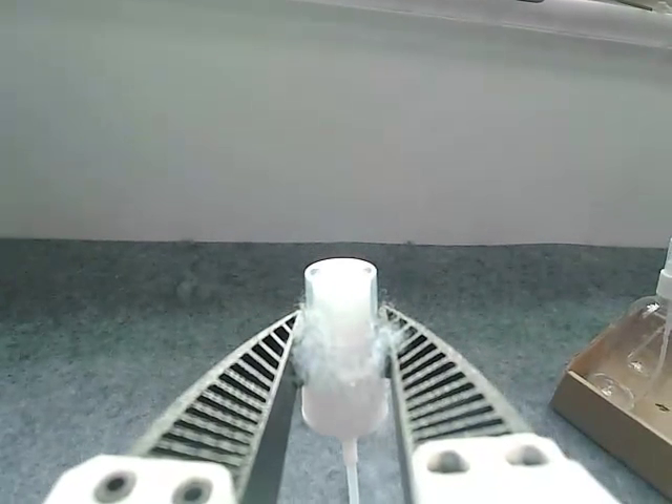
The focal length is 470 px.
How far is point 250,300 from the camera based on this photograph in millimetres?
440

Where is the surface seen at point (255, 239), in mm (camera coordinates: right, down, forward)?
(-86, -11, 505)

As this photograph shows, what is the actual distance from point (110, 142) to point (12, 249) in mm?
149

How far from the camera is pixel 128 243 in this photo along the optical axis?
49.0 centimetres

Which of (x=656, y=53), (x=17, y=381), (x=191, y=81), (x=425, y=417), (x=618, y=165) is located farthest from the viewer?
(x=618, y=165)

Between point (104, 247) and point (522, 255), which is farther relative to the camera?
point (522, 255)

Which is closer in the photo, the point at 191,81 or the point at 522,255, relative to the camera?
the point at 191,81

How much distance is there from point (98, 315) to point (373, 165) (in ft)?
0.944

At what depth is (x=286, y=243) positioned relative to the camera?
51.7 centimetres

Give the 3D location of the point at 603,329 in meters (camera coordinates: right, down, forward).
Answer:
(0.266, 0.078, 0.474)

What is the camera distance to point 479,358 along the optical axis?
41.5 cm

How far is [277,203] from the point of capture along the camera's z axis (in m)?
0.486

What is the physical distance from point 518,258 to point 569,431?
0.244 metres

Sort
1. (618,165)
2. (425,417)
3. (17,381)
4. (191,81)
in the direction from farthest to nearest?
1. (618,165)
2. (191,81)
3. (17,381)
4. (425,417)

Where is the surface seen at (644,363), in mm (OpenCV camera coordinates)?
(282, 103, 434)

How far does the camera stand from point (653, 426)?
37.4 centimetres

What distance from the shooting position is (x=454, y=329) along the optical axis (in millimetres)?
444

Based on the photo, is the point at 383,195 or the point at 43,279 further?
the point at 383,195

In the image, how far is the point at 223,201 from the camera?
0.474 meters

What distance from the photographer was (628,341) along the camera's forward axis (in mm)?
444

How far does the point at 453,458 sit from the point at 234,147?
0.406 meters

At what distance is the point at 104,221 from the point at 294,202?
186 mm

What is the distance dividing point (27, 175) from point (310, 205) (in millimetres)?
260
